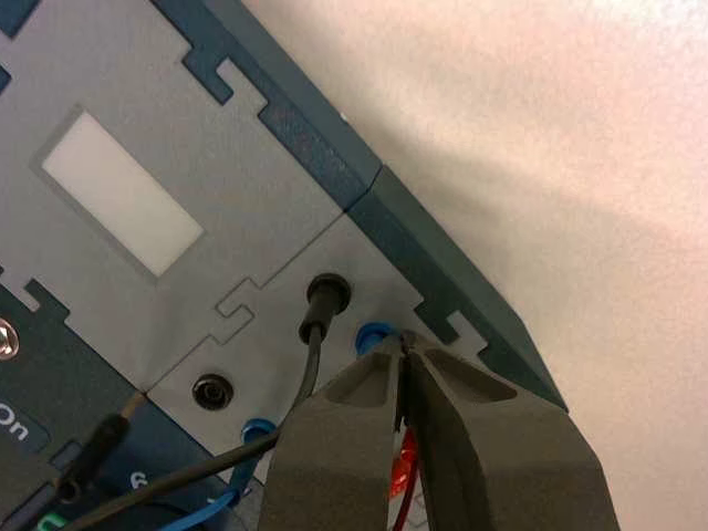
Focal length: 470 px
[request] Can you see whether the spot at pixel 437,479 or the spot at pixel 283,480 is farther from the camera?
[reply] the spot at pixel 437,479
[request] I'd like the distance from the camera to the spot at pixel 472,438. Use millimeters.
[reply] around 74 mm
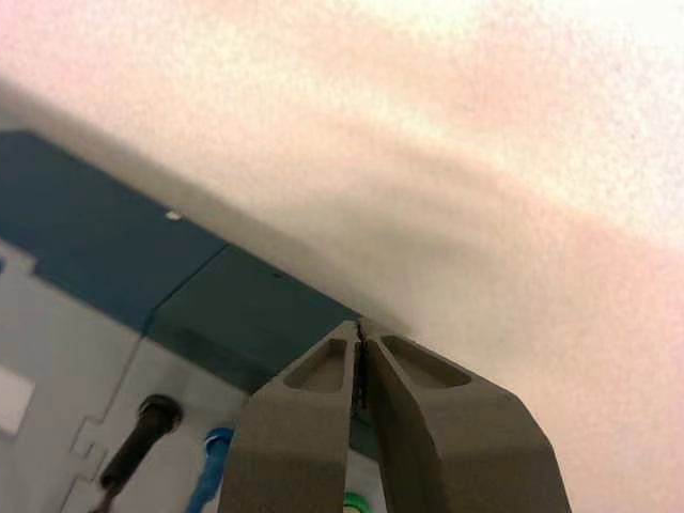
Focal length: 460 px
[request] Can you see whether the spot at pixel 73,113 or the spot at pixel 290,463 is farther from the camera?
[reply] the spot at pixel 73,113
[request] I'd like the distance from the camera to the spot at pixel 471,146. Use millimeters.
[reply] around 193 mm
